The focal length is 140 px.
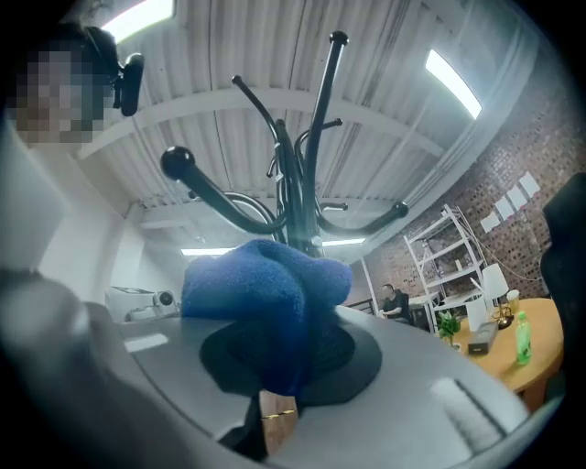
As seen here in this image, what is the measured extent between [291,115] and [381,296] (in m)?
4.637

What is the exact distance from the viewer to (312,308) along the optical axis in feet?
0.248

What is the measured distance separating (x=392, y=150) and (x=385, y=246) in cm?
258.0

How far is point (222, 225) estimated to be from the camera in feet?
9.209

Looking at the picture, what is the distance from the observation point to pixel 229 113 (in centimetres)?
109.9

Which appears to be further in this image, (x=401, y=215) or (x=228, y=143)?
(x=228, y=143)

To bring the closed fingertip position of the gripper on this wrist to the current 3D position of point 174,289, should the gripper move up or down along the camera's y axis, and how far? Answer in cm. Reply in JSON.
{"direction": "down", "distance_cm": 144.7}

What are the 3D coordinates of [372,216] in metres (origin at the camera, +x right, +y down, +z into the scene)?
(1.599, -0.333, 2.654)

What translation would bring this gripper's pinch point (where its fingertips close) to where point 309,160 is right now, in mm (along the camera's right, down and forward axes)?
(22, -133, 37)

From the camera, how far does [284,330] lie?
0.223 feet

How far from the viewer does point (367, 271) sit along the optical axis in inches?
162.96

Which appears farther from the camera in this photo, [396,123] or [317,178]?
[317,178]

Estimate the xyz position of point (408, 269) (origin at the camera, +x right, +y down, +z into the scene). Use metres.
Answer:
(2.669, 0.874, 2.664)

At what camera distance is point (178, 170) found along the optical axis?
0.064 metres

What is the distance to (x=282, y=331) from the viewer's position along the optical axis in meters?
0.068

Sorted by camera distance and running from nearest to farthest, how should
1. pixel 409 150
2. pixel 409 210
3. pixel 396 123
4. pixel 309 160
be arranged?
pixel 309 160
pixel 396 123
pixel 409 150
pixel 409 210

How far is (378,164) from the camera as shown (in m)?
1.937

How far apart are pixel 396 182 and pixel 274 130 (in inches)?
121.33

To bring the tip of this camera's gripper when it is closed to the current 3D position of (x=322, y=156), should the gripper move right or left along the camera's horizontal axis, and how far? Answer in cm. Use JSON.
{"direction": "right", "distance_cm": 38.7}

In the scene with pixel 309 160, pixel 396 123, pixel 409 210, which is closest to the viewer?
pixel 309 160

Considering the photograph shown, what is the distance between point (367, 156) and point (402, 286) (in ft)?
10.170

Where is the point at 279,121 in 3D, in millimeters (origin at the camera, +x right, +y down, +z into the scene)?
(-44, -318, 332)

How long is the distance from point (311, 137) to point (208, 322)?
18.5cm

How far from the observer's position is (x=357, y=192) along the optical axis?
2.516 m

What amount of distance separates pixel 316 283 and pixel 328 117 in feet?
6.033

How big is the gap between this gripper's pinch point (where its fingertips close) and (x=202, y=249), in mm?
2856

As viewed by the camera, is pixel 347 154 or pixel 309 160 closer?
pixel 309 160
